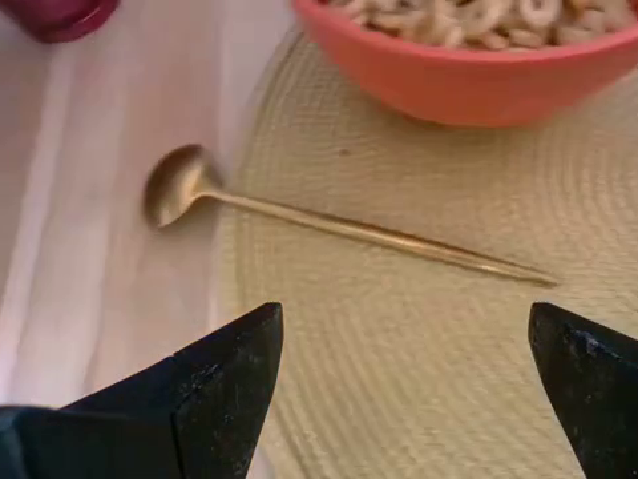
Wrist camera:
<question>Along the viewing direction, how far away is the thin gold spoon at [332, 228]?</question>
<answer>7.1 inches</answer>
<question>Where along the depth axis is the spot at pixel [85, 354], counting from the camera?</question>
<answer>7.5 inches</answer>
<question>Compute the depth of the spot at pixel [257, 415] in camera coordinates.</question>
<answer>3.6 inches</answer>
